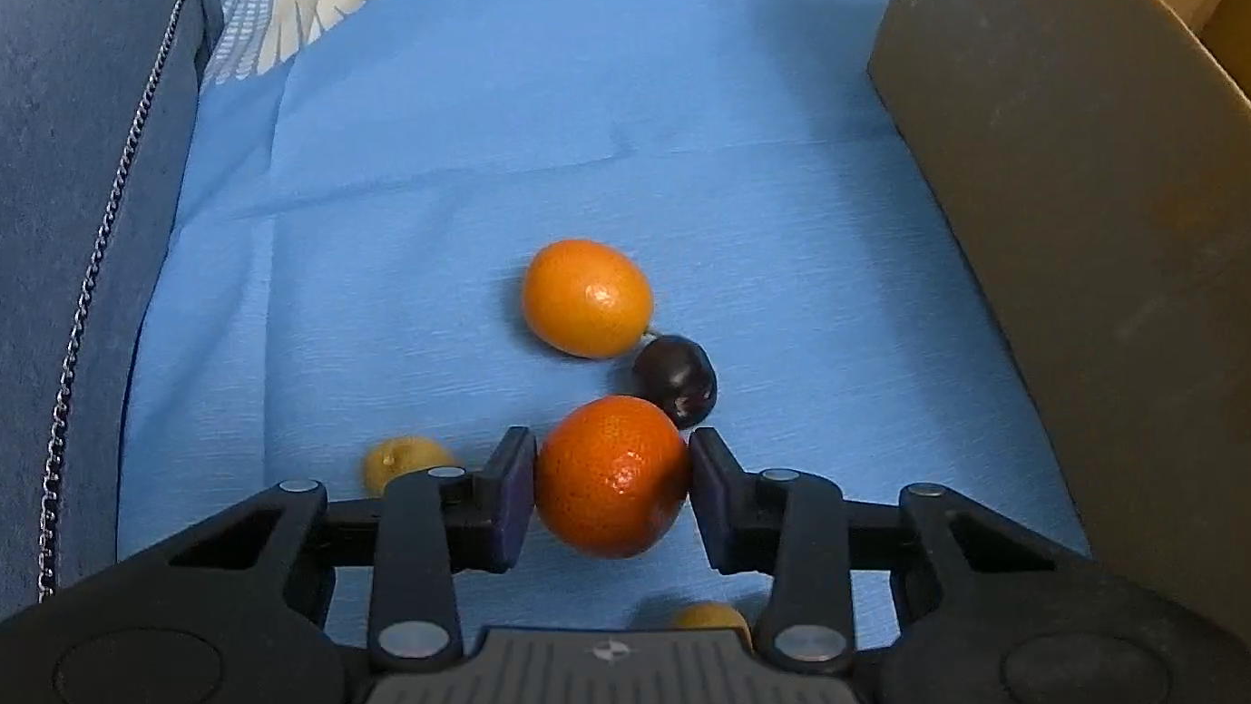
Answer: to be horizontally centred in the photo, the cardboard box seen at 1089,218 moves left.
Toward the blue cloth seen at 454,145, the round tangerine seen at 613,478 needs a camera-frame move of 6 centimeters left, 10 centimeters up and 13 centimeters forward.
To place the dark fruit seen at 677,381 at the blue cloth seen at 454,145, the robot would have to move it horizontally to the left in the image.
